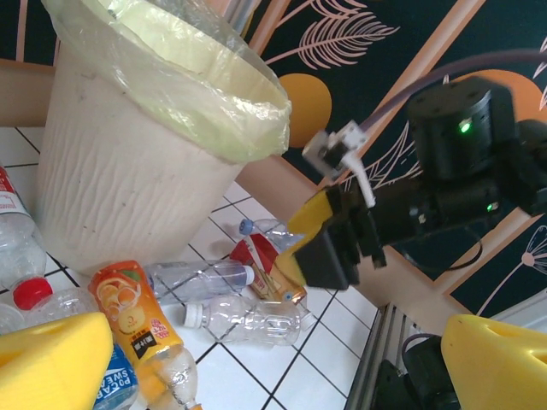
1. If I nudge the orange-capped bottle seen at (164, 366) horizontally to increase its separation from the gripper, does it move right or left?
Left
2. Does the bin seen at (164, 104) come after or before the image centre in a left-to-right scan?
Before
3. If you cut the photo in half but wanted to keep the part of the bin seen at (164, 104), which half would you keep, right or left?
Left
